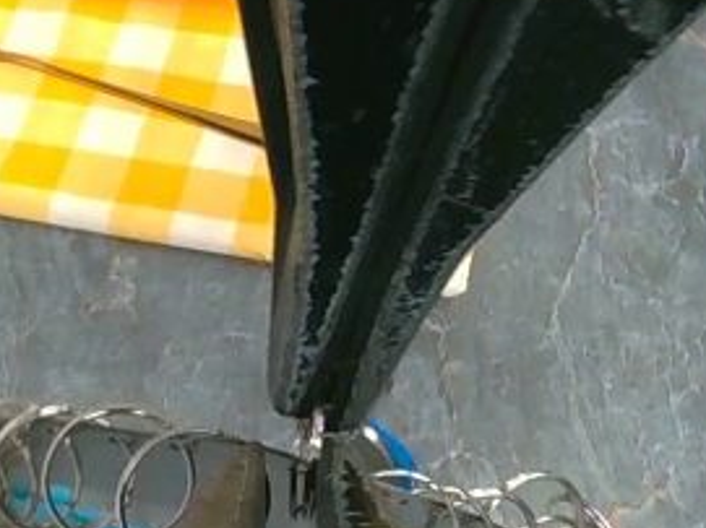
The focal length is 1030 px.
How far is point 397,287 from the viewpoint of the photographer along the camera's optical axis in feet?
0.393

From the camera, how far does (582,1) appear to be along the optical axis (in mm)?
88

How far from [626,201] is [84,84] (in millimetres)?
241

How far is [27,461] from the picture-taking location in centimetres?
35.8

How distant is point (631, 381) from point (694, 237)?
0.075m

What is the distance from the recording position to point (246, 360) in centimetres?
39.2

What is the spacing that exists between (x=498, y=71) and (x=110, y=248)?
0.341m

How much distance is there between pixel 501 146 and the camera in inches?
4.04

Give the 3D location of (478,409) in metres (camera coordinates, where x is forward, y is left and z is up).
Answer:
(0.386, -0.047, -0.055)

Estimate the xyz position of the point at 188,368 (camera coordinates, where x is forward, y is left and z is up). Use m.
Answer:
(0.389, 0.063, -0.040)

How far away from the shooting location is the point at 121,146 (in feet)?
1.434

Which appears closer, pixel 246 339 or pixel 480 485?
pixel 480 485

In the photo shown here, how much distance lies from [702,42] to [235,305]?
254 millimetres

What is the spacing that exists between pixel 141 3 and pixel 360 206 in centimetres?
40.2

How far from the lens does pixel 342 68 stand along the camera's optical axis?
3.76 inches

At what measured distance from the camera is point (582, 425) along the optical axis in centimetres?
38.4

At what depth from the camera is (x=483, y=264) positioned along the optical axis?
16.54 inches

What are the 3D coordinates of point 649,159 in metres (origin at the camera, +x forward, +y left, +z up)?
(0.451, -0.128, 0.044)

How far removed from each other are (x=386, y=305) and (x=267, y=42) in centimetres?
4.0
